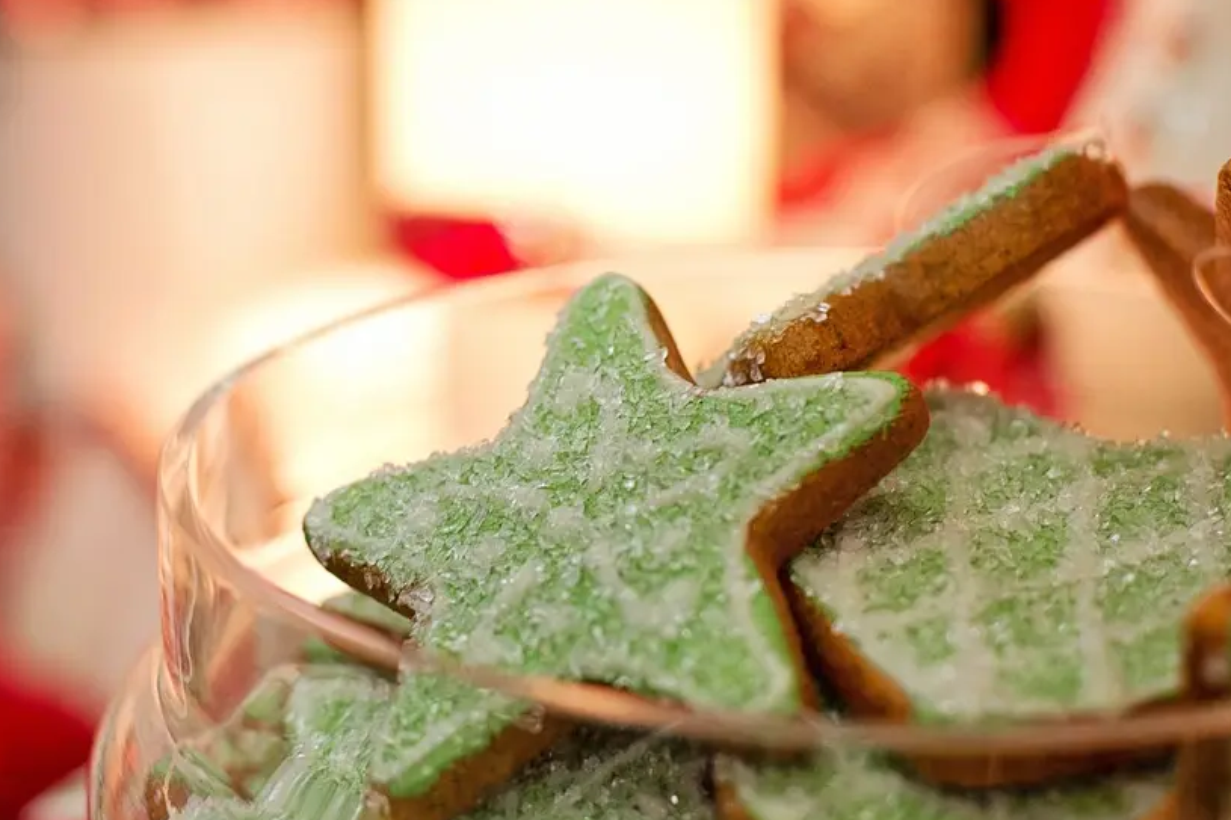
Input: distance camera the star-shaped cookie at (601,542)
Spell it out.
Output: two hundred ninety-three millimetres
Input: Check whether the distance from the camera to the gingerbread cookie at (1067,564) is below 100 millimetres. (Y/N)
Output: N
Input: Report the depth value at the spot at (1207,97). Spell it out.
Output: four hundred twenty millimetres
Input: Which has the larger depth value, the spot at (1138,642) or the spot at (908,269)?
Output: the spot at (908,269)
Input: What is the Euclidean distance between the gingerbread cookie at (1067,564) and the star-shaped cookie at (601,542)? Spell it out.
Output: forty-seven millimetres
Input: Tell me how far it is between the spot at (1207,97) and the spot at (209,704). Spell it out.
Output: one hundred eighty-three millimetres
Input: Distance from the spot at (908,269) to the spot at (1138,642)? Spell it out.
Output: fifty-nine millimetres
